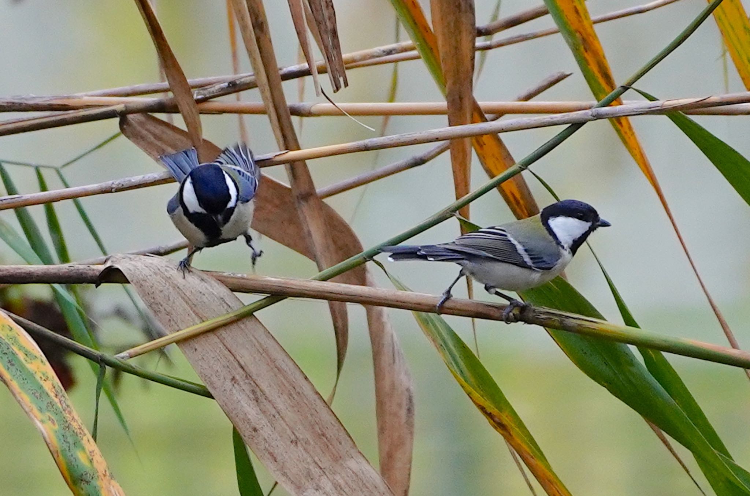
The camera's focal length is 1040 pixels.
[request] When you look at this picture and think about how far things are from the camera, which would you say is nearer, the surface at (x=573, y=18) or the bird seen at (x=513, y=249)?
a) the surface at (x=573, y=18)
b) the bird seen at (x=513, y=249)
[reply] a) the surface at (x=573, y=18)
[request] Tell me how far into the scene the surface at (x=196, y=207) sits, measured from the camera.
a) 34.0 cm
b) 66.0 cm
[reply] b) 66.0 cm
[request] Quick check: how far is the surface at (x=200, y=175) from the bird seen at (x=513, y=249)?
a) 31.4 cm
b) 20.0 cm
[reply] b) 20.0 cm
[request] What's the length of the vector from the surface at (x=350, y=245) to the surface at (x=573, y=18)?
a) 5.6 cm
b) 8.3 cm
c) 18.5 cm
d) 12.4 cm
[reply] c) 18.5 cm
